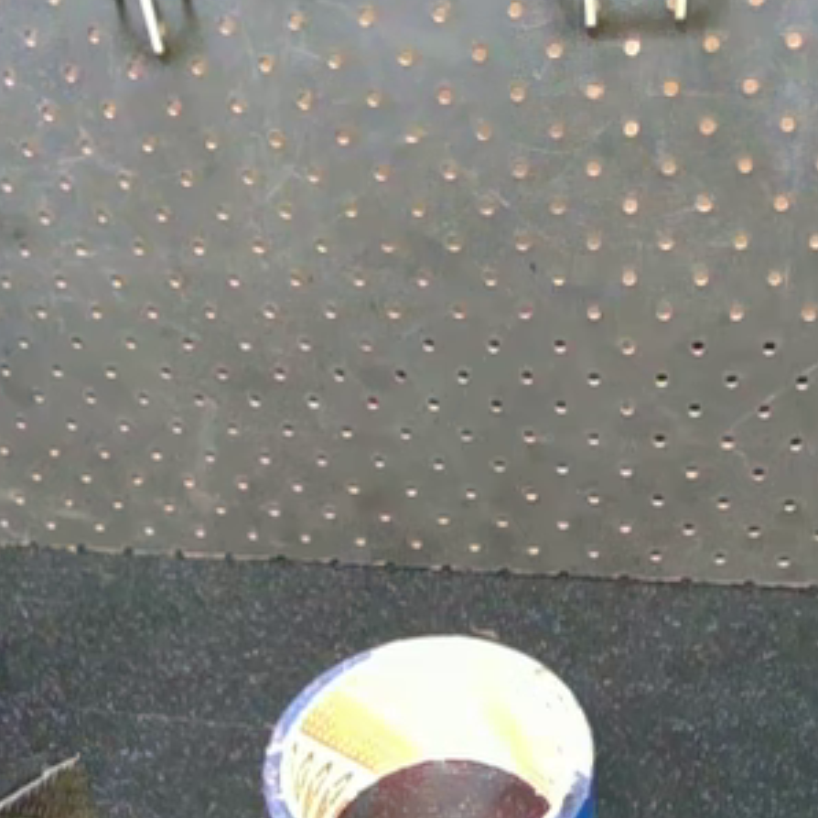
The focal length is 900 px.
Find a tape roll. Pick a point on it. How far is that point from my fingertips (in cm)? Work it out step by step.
Where the fingertips would meet: pixel (508, 768), depth ≈ 9.9 cm
Tape roll: pixel (435, 701), depth ≈ 29.2 cm
Ahead = object depth - fingertip depth = 29.2 - 9.9 = 19.3 cm
Right of the fingertips ≈ -2.3 cm
Down from the fingertips ≈ 3.7 cm
Distance = √(ahead² + right² + down²) = √(19.3² + (-2.3)² + 3.7²) = 19.8 cm
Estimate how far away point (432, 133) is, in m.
0.316
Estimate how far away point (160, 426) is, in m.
0.394
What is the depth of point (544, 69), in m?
0.299
